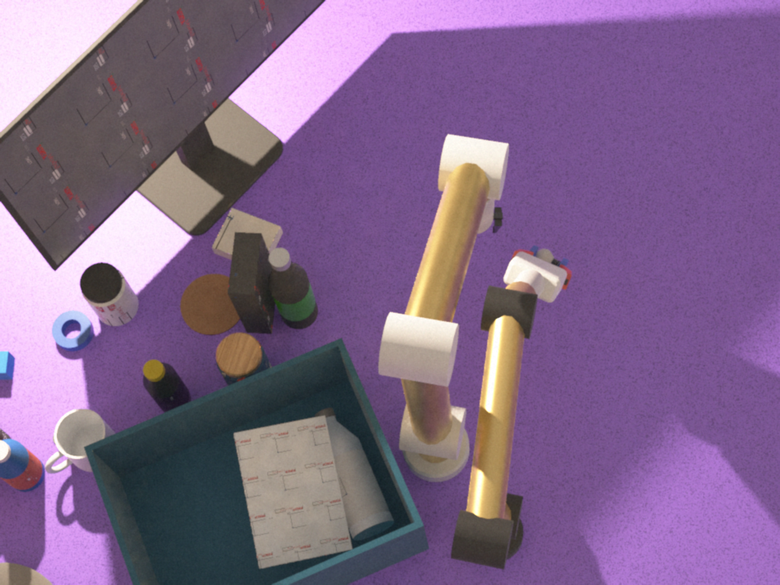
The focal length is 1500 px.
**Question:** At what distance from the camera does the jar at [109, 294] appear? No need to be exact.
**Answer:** The jar at [109, 294] sits about 2.3 meters away.

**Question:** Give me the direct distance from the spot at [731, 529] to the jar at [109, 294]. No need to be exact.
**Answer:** Estimated: 1.0 meters.

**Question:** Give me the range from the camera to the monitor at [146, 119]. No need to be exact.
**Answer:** Its depth is about 2.2 meters.

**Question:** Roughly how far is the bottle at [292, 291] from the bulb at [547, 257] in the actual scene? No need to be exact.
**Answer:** About 0.4 meters, straight-line.

